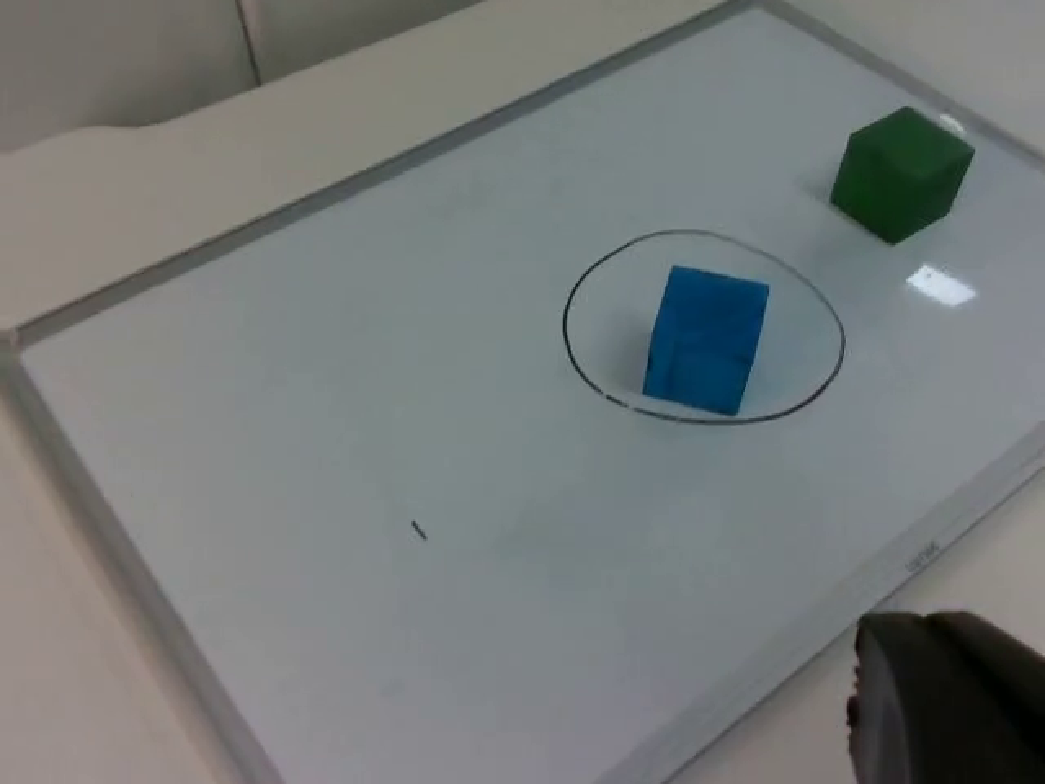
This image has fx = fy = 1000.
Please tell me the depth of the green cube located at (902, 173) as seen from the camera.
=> 55.0 centimeters.
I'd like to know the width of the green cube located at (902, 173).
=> The green cube located at (902, 173): about 7.3 centimeters.
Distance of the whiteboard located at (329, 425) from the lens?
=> Roughly 49.8 centimeters from the viewpoint.
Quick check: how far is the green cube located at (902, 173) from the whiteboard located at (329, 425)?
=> Best guess: 33.6 centimeters.
